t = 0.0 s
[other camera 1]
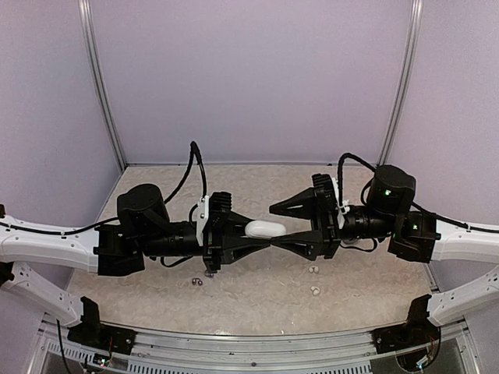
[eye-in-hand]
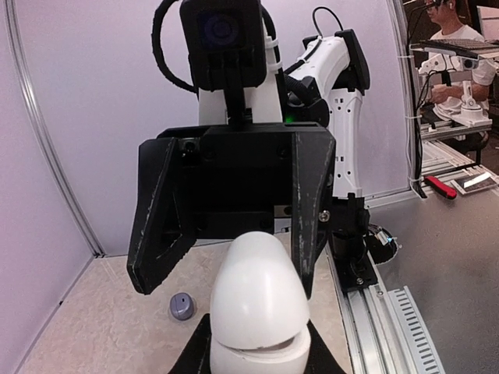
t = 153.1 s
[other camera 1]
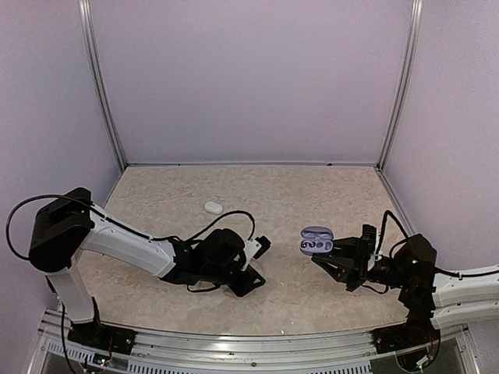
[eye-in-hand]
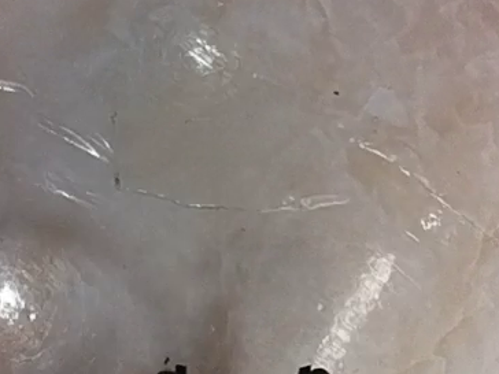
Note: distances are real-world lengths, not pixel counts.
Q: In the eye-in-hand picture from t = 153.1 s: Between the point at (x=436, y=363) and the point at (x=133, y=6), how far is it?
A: The distance is about 15.0 cm.
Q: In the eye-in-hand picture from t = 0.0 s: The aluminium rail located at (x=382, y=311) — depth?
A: Around 38.9 cm.
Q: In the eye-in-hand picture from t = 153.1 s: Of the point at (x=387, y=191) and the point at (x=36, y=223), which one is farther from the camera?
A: The point at (x=387, y=191), it's more distant.
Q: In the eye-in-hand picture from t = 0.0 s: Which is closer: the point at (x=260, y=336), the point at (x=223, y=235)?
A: The point at (x=260, y=336) is closer.
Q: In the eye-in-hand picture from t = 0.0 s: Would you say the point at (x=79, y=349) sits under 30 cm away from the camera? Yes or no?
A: No.
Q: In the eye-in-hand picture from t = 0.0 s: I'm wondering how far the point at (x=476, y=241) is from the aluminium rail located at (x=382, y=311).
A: I'd say 27.6 cm.
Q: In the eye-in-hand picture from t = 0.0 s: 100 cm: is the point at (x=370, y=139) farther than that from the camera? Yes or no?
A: No.
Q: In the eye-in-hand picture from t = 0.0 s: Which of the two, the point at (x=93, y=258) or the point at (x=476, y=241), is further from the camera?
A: It would be the point at (x=93, y=258).
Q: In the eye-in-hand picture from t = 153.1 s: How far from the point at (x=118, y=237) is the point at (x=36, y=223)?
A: Around 2.3 cm.
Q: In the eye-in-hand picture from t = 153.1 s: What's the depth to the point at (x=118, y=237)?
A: Roughly 12.7 cm from the viewpoint.
